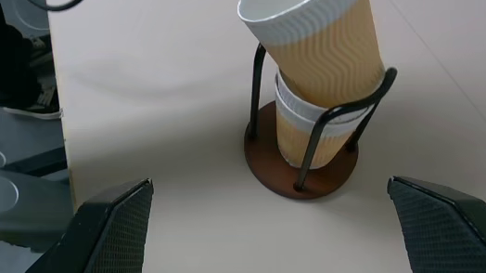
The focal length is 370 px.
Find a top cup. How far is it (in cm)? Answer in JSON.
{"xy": [310, 19], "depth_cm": 18.1}
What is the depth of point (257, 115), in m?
0.317
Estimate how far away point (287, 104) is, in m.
0.247
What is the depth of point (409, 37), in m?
0.400
